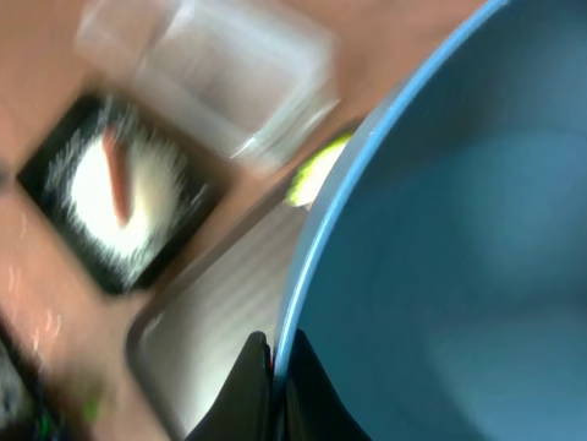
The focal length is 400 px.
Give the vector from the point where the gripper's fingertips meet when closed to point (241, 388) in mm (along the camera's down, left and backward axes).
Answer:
(-5, 3, 26)

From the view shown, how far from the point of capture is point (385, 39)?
18.63 inches

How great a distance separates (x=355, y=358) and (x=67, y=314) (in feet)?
1.625

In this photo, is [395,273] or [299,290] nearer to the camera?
[299,290]

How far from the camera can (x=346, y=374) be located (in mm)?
117

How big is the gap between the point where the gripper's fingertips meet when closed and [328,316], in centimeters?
2.5

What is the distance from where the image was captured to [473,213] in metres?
0.125

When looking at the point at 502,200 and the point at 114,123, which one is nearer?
the point at 502,200

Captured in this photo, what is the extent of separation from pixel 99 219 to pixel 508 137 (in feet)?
1.658

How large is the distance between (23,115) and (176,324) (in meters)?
0.431

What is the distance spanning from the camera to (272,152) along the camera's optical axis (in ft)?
1.366

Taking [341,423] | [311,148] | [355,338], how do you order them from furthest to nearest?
[311,148], [355,338], [341,423]

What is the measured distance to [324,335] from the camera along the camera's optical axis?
11.2cm

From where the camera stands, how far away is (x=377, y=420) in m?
0.123

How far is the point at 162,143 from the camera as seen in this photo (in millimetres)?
513

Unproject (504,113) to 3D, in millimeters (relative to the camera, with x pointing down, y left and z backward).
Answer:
(-31, -61, -119)

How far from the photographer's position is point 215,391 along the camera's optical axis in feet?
1.387

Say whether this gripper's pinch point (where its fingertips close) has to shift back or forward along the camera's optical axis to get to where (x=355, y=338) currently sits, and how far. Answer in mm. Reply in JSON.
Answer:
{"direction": "forward", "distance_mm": 23}

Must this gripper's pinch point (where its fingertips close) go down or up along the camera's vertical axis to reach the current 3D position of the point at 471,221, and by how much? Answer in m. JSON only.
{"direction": "up", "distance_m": 0.034}

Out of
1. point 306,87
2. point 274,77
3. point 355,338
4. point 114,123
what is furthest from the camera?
point 114,123

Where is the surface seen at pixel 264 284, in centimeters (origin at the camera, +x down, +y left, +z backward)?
(7.1, 3.2, -43.6)

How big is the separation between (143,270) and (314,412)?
1.486 feet

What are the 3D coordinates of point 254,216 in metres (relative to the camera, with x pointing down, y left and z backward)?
(-0.005, 0.045, -0.457)

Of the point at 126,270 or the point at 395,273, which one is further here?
the point at 126,270

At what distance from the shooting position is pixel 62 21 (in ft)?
2.033

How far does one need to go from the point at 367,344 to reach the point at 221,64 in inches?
19.08

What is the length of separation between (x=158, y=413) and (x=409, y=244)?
1.375 feet
